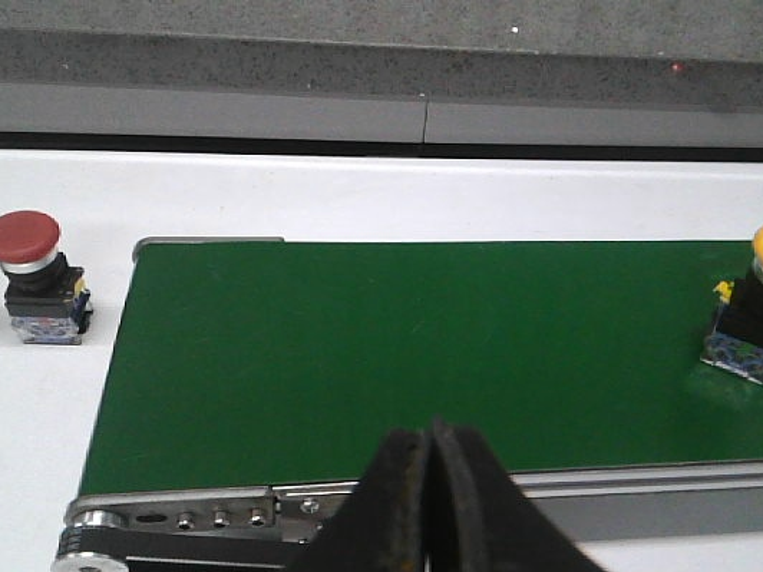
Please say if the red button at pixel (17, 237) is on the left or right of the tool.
Looks like left.
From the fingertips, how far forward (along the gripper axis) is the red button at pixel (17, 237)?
Estimated 10.5 in.
